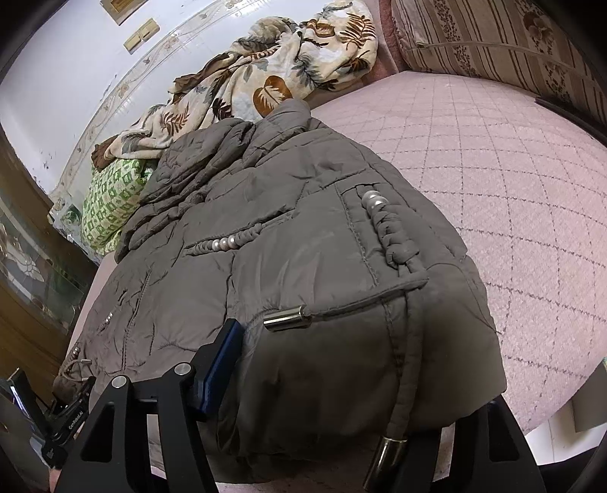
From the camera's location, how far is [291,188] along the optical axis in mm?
182

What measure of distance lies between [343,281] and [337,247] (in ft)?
0.073

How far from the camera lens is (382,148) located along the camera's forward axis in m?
0.221

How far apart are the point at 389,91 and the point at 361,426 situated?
0.520 m

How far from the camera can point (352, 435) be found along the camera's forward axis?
0.061 m

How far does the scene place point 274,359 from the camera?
9.0 centimetres

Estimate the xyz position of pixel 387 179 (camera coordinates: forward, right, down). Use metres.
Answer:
(0.128, 0.053, -0.050)

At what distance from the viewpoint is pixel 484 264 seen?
99 millimetres

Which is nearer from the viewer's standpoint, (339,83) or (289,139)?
(289,139)

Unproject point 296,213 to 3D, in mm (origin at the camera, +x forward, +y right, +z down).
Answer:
(153, -2, -32)

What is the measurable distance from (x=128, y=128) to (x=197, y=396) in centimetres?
105.3

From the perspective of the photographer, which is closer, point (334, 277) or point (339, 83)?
point (334, 277)

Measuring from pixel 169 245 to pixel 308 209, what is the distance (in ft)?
0.679

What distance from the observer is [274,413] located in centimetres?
8.1

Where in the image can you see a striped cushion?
(492,38)

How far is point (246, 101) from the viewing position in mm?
521

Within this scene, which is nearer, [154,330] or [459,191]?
[459,191]

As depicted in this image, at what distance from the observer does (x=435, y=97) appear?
0.841 ft
